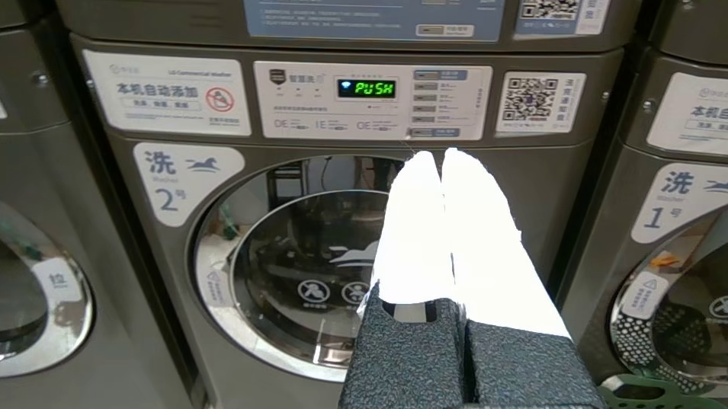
Find which of the spot at (33, 167) and the spot at (723, 359) lies farther from the camera.
The spot at (723, 359) is deeper.

At what distance from the camera does the spot at (703, 242) appear, in centimeters?
71.5 centimetres or so.

What's the range from the camera to the spot at (261, 107), in centimeters?
The depth is 61.8 centimetres.

Which lies at a shorter distance from the camera: the spot at (322, 243) or the spot at (431, 4)?
Should be the spot at (431, 4).

How far is the spot at (249, 273) from me, looking through this camera, in centimeters?
It's 83.4 centimetres away.

How far is the spot at (431, 4) to the spot at (723, 359), in centimeters?
Just about 86.3 centimetres.

The spot at (249, 273) is how far from the spot at (703, 242), in centimeters?
71.3 centimetres or so.

